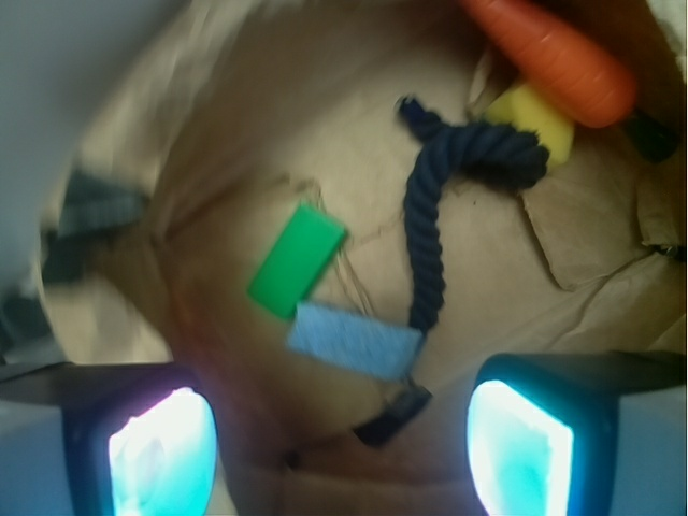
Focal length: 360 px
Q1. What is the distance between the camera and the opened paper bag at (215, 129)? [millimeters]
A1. 177 mm.

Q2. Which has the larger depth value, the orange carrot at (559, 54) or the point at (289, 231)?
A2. The point at (289, 231).

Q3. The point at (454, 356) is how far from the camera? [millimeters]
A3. 202 mm.

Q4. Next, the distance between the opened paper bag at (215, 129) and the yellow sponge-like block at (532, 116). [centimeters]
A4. 15.3 cm.

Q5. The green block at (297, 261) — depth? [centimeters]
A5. 19.0 cm.

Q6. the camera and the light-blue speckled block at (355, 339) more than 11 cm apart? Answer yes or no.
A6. Yes.

